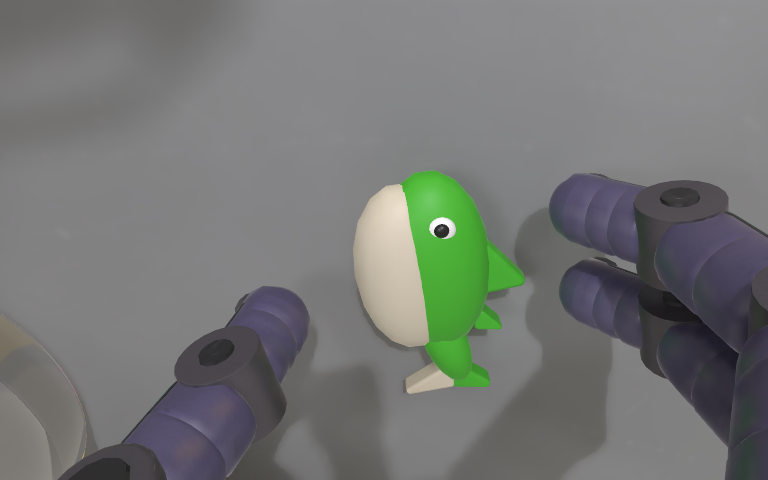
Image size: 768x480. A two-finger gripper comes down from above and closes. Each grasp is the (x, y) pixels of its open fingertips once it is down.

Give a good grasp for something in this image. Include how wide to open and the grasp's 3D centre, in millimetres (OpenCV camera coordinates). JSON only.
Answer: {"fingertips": [[314, 317], [580, 236]], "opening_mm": 50, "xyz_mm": [11, 7, 107]}

